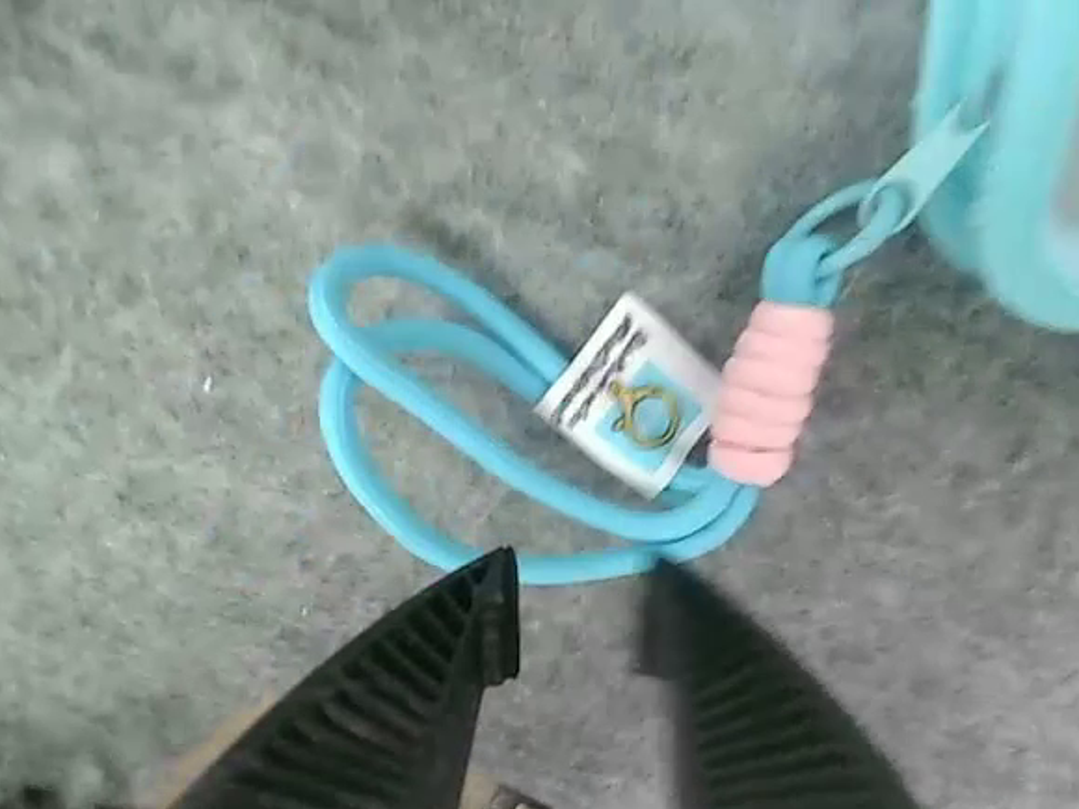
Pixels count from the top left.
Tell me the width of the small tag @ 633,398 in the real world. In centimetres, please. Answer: 2.9 cm.
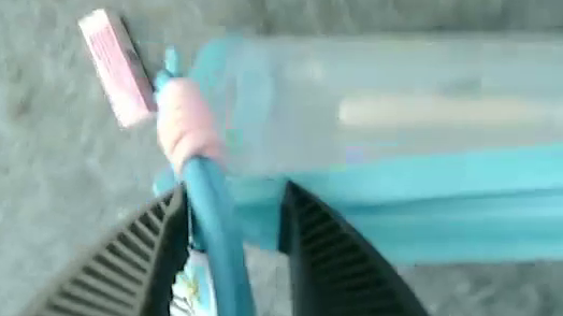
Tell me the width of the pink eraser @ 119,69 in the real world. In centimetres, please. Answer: 2.0 cm.
